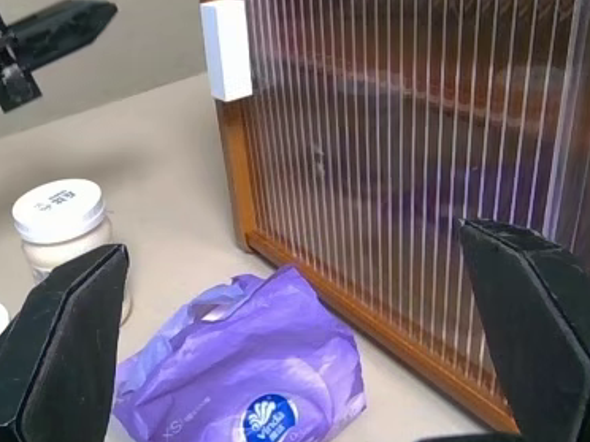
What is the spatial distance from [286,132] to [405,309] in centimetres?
11.0

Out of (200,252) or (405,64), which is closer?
(405,64)

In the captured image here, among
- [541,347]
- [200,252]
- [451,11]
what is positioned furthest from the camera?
[200,252]

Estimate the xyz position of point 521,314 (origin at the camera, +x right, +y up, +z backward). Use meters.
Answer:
(0.031, -0.013, -0.089)

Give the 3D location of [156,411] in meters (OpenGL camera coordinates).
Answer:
(-0.054, -0.074, -0.238)

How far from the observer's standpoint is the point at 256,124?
357mm

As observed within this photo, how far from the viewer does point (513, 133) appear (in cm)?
22.0

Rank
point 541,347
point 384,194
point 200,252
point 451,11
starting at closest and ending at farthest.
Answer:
point 541,347, point 451,11, point 384,194, point 200,252

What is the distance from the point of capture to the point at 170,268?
0.419 m

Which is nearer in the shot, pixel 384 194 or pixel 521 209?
pixel 521 209

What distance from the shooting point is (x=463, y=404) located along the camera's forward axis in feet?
0.931

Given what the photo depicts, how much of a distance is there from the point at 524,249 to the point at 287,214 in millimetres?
270

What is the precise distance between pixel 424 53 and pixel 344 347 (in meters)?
0.127

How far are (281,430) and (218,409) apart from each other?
2.8cm

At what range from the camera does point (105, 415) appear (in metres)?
0.089

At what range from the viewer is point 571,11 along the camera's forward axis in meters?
0.196

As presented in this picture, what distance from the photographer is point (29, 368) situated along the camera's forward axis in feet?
0.227

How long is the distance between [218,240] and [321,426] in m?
0.211

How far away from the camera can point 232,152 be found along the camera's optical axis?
376 mm

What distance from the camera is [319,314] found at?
0.882 feet

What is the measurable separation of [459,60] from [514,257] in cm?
15.0

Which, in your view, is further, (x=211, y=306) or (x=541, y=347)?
(x=211, y=306)

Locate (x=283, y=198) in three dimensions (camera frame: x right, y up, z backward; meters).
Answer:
(-0.007, 0.013, -0.358)
